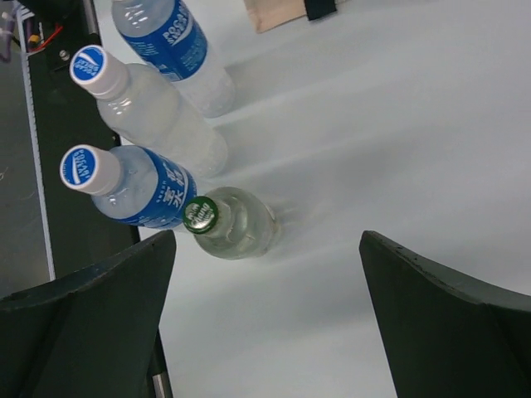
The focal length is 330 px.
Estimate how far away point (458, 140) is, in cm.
35.9
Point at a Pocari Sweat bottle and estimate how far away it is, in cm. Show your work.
Location: (137, 186)
Edge pixels: (108, 217), (144, 148)
Apparent size = sqrt((144 - 108)^2 + (217 - 148)^2) = 78 px
Real size ≈ 5.8 cm
Depth = focal length * real size / apparent size = 330 * 5.8 / 78 = 24.5 cm
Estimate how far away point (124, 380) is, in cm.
10.0
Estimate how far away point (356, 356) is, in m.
0.344
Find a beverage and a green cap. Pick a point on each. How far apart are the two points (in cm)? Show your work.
Beverage: pixel (138, 104), depth ≈ 24.8 cm
Green cap: pixel (202, 211), depth ≈ 22.4 cm
Offset across the image ≈ 9.8 cm
Depth offset = 24.8 - 22.4 = 2.4 cm
Straight-line distance = sqrt(offset across the image^2 + depth offset^2) = sqrt(9.8^2 + 2.4^2) = 10.1 cm
